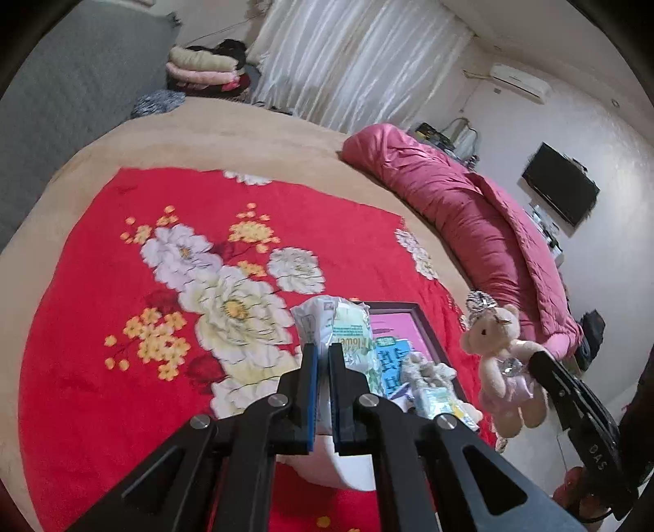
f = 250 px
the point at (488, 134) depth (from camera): 214.5 cm
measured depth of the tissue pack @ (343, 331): 12.8 cm
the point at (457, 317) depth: 58.9 cm
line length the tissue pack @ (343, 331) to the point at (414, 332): 39.9 cm
